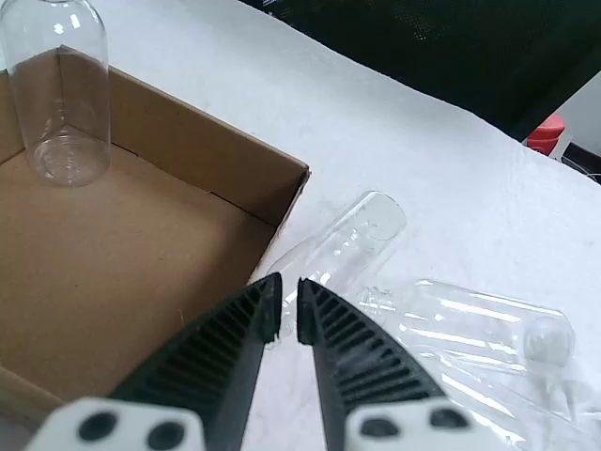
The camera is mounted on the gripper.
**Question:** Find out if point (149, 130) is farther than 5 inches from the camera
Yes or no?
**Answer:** yes

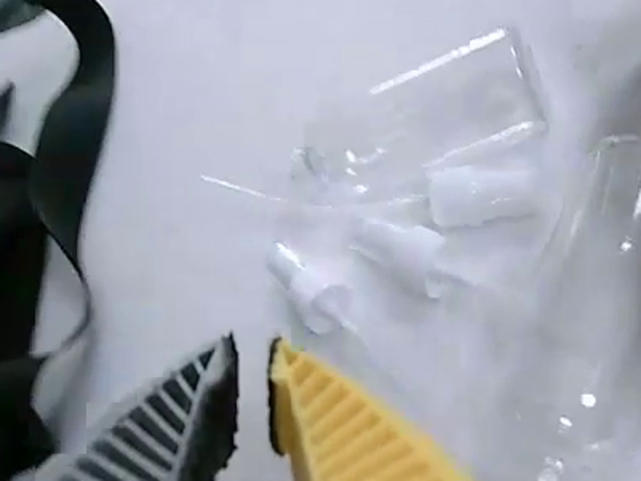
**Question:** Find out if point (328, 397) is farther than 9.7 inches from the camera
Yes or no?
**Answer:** no

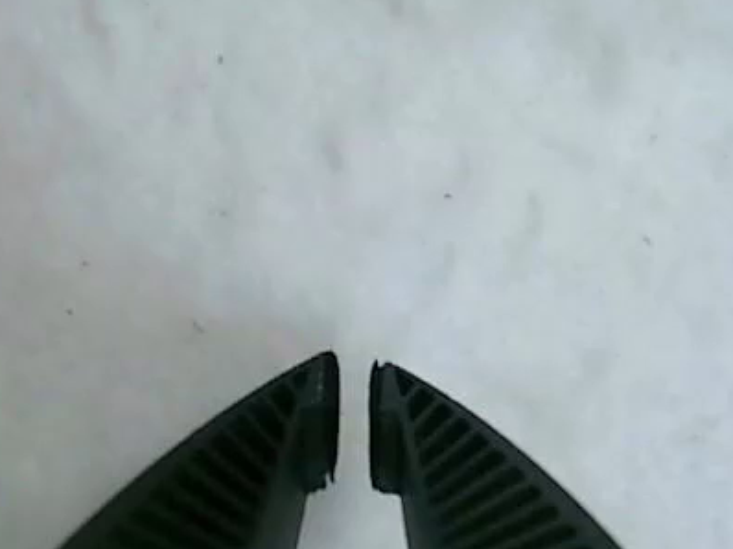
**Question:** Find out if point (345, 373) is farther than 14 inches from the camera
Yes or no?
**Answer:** no

